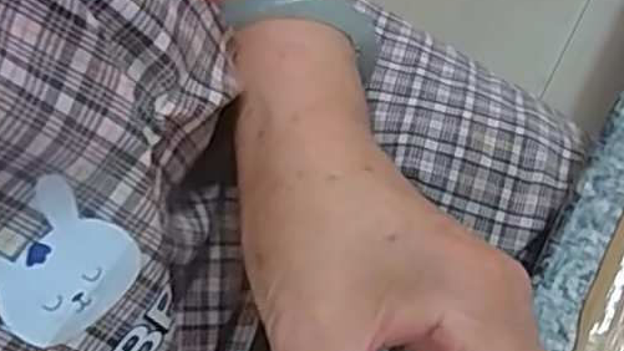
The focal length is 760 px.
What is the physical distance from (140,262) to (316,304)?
47 mm

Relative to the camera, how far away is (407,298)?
206mm

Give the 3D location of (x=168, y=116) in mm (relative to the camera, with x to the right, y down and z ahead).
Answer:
(-37, -17, 219)

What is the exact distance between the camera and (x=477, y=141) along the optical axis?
36.7 cm

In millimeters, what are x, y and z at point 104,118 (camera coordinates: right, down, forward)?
(-50, -15, 204)

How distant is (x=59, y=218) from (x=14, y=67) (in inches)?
1.60

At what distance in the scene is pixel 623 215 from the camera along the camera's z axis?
269 millimetres

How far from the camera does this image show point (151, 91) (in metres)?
0.216

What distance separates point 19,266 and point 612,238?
0.188m

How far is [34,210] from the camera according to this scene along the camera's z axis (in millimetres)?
205

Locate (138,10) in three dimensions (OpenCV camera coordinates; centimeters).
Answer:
(-4.3, -4.3, 20.7)

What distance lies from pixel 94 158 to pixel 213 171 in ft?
0.266

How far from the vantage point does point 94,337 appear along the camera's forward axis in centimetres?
21.8

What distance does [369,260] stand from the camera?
0.214 meters

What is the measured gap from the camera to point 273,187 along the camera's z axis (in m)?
0.234

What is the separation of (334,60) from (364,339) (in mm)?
104

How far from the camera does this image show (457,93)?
0.385m
